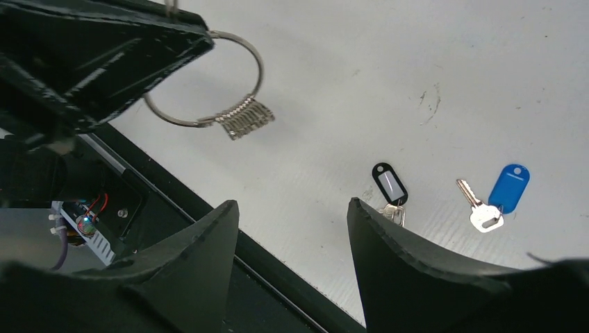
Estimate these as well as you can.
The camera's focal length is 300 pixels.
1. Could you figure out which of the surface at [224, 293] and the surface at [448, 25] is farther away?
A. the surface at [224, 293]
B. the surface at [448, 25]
B
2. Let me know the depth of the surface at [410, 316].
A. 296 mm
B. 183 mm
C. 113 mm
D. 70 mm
D
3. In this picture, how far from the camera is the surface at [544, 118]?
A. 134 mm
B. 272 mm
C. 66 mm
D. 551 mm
B
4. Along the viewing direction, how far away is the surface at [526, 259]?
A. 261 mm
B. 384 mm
A
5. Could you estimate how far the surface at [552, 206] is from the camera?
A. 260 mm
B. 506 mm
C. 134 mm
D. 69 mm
A
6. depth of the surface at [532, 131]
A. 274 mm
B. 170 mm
A
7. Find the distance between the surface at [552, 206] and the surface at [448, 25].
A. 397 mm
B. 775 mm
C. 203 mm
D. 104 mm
C
